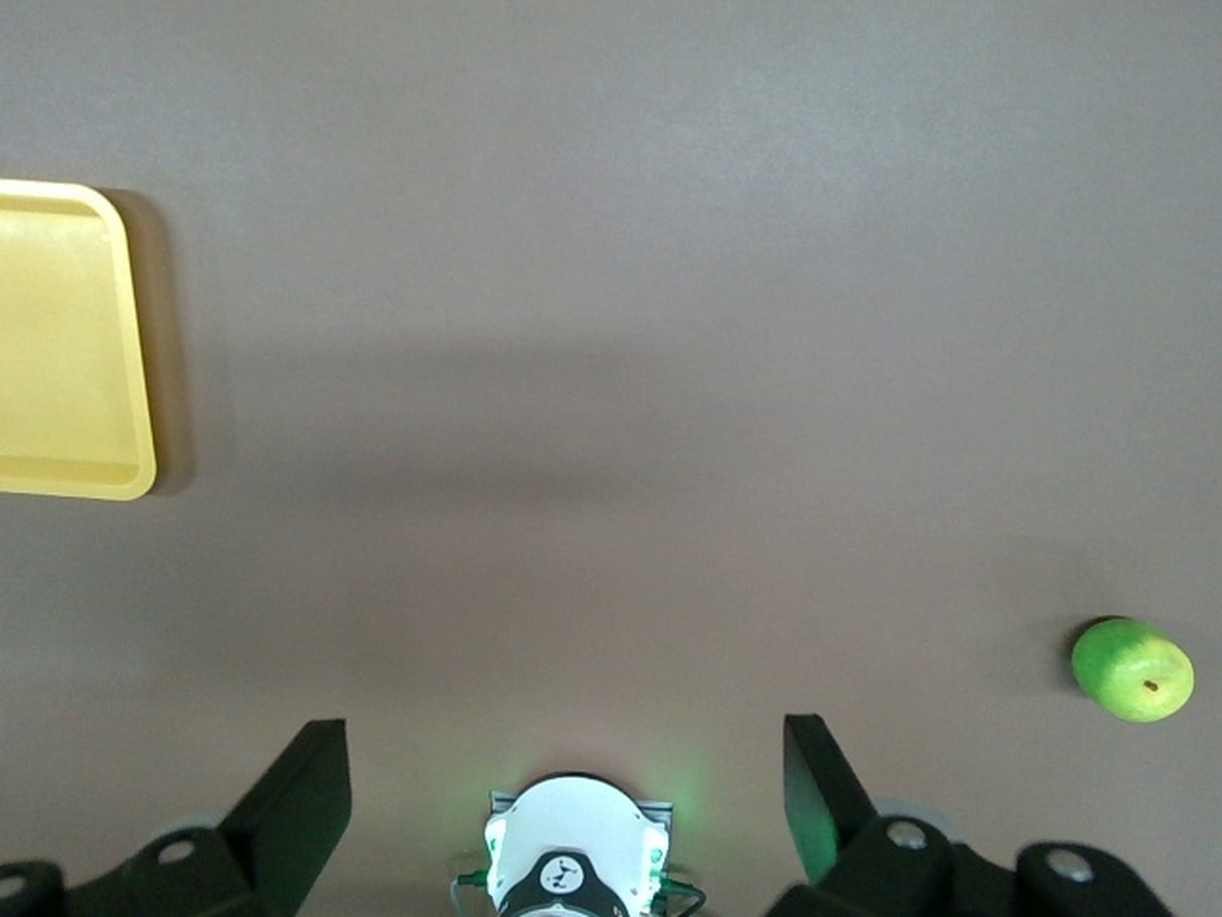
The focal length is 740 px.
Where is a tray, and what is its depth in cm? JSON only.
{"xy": [73, 400], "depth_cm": 65.4}
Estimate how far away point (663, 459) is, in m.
0.639
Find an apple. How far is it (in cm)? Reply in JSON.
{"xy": [1138, 677], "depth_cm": 60.2}
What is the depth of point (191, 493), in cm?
67.6
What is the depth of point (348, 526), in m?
0.676
